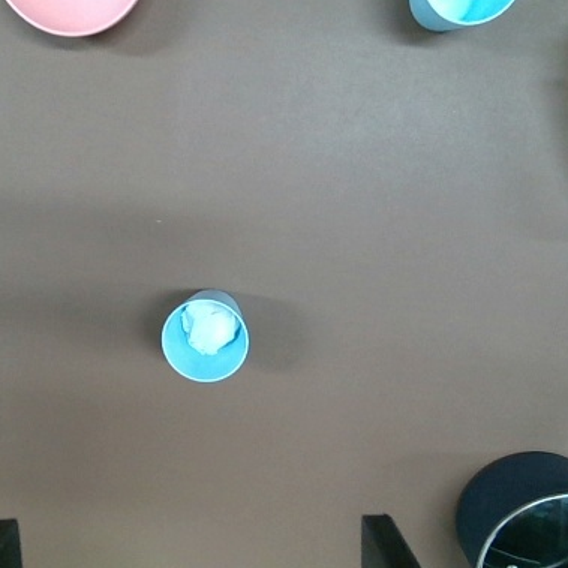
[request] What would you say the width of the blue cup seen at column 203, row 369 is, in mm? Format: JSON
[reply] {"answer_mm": 81}
